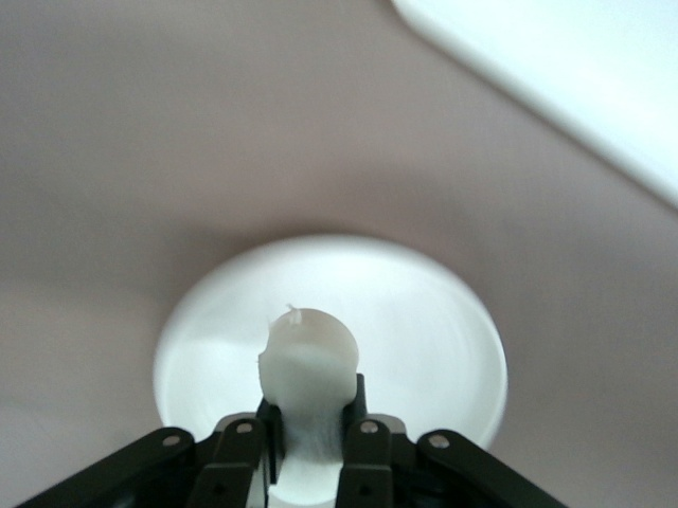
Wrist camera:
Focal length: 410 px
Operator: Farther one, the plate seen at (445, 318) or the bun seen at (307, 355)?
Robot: plate
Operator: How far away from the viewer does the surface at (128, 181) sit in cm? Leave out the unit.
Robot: 20.2
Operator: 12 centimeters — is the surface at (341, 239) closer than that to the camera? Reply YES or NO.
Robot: NO
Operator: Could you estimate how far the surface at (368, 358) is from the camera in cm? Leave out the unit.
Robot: 24.2
